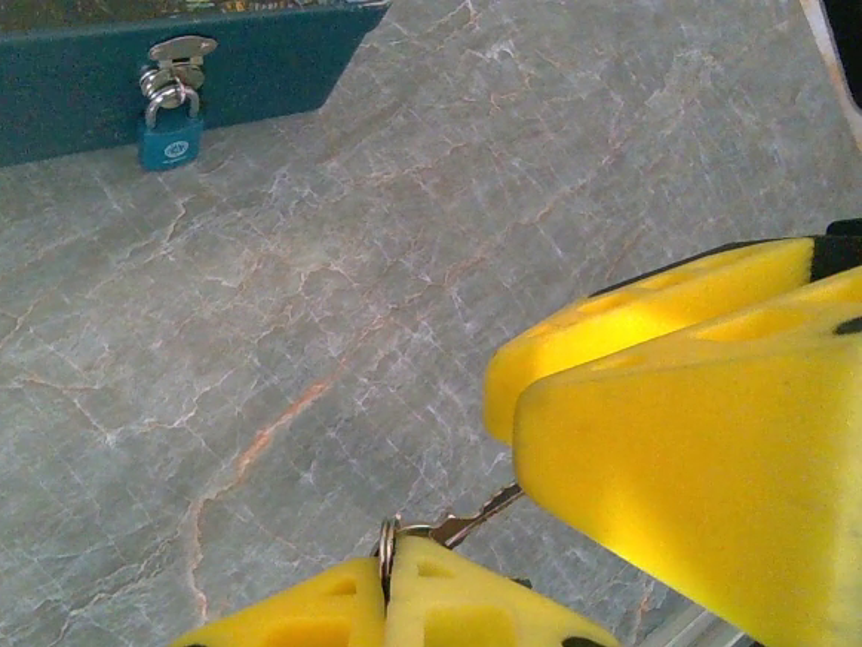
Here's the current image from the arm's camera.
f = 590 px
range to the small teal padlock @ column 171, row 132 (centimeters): 22.2
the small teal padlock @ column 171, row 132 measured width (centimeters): 2.4
